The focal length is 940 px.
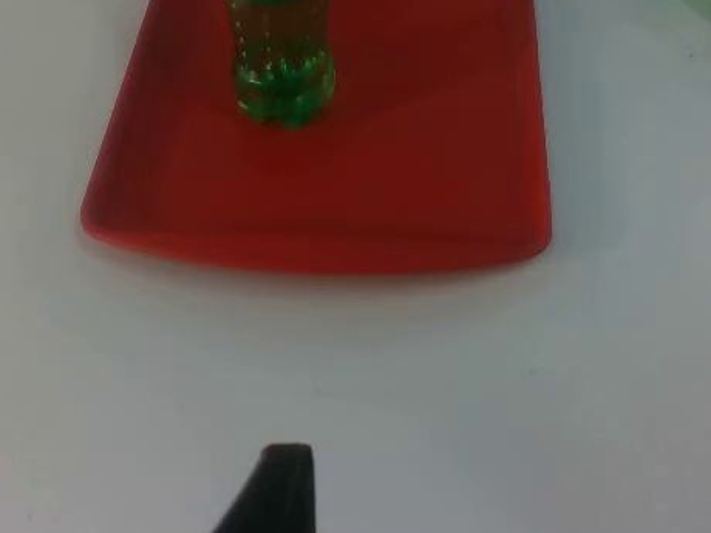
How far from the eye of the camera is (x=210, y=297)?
0.493 meters

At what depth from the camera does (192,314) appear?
486mm

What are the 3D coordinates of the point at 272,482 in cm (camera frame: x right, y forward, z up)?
(-0.9, 10.2, -2.3)

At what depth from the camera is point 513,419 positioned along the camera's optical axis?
44.9 centimetres

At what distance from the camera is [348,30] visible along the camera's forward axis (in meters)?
0.631

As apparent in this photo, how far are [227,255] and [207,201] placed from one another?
60 millimetres

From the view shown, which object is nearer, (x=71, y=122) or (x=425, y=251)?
(x=425, y=251)

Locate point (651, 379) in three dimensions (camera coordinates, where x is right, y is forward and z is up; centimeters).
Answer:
(14.2, 46.3, -5.4)

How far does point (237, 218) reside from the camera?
52.4 cm

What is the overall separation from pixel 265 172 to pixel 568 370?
8.05 inches

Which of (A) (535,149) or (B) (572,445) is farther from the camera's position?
(A) (535,149)

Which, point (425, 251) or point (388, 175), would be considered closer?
point (425, 251)

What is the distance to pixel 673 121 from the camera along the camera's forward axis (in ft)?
1.897

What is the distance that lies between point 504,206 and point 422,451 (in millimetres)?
159

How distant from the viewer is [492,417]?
1.472 feet

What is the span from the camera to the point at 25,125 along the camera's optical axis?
57.5cm

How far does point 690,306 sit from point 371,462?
0.186 metres
